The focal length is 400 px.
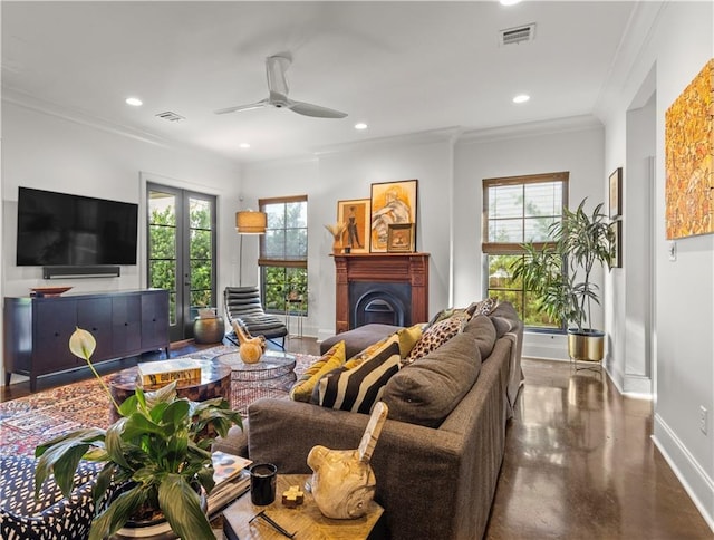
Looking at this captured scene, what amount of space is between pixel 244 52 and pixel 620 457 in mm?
4015

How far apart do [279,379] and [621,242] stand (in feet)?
11.4

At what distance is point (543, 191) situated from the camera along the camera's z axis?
5133 millimetres

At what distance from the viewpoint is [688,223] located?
2.17m

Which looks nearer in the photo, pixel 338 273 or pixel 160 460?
pixel 160 460

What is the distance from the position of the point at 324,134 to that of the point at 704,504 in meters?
5.08

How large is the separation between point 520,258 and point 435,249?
1.06 metres

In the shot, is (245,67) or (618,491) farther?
(245,67)

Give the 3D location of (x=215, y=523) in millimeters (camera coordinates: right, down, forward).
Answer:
(-419, 754, 1195)

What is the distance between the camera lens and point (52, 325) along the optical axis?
389cm

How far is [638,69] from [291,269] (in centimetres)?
512

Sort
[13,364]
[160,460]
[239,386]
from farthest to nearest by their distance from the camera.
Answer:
1. [13,364]
2. [239,386]
3. [160,460]

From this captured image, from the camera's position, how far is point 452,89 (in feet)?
13.4

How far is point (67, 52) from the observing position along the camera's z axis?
3312mm

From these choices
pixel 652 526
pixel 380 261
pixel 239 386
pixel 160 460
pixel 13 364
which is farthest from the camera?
pixel 380 261

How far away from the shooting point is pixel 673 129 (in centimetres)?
242

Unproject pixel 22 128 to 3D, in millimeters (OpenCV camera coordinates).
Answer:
(-3423, -1446, 4121)

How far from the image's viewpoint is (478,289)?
5430 mm

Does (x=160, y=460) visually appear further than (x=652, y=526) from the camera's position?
No

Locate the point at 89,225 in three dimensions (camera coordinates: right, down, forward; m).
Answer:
(-3.09, -0.51, 4.66)

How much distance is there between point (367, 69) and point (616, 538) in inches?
145

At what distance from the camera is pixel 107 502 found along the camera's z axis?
3.13 ft

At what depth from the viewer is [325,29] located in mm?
2996
